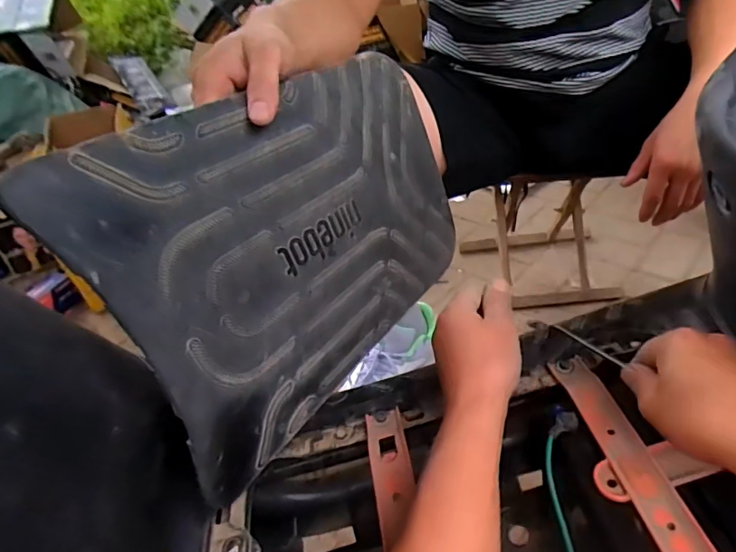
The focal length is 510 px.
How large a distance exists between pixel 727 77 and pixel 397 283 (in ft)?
1.16

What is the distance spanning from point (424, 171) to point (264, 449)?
1.132 feet

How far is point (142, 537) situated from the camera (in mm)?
327

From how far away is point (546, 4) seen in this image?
68.6cm

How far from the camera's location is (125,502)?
321mm

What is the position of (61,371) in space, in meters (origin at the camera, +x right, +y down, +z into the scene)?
(-0.182, 0.057, 0.331)

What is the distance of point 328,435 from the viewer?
47.8 cm

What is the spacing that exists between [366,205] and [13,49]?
1637 millimetres

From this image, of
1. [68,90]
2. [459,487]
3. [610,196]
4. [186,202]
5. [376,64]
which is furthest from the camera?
[68,90]

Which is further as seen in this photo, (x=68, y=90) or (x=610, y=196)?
(x=68, y=90)

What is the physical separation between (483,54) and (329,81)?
0.35 m

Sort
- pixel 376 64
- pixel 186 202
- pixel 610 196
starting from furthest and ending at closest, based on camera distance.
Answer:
pixel 610 196 → pixel 376 64 → pixel 186 202

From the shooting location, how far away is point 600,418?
0.40 meters

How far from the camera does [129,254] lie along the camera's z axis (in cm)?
35.1

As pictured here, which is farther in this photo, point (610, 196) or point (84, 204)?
point (610, 196)

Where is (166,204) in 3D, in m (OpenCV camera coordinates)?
(-0.136, -0.049, 0.370)

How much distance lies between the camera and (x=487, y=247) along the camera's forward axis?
1183mm

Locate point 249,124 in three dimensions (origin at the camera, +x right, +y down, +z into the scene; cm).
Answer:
(-9.3, -12.2, 42.8)

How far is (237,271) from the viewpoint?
1.328 ft

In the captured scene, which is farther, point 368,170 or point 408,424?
point 368,170

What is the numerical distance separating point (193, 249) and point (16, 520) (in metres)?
0.18

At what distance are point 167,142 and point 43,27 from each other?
161.7 centimetres

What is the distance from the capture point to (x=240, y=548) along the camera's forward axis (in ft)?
1.31
